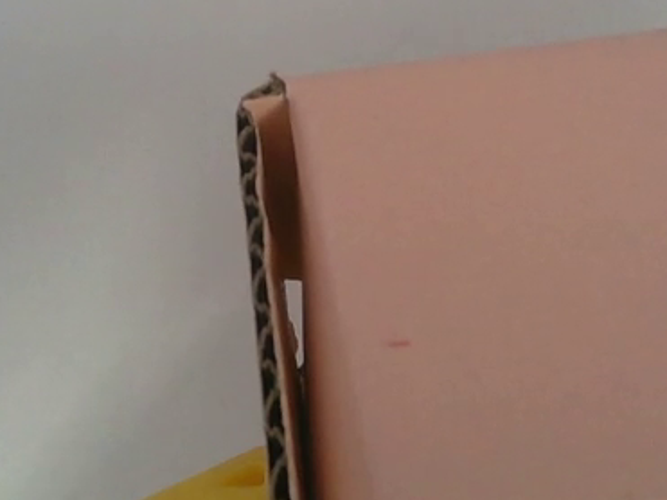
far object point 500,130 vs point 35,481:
Point 35,481
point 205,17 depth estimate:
0.19 m
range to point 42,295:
0.20 m
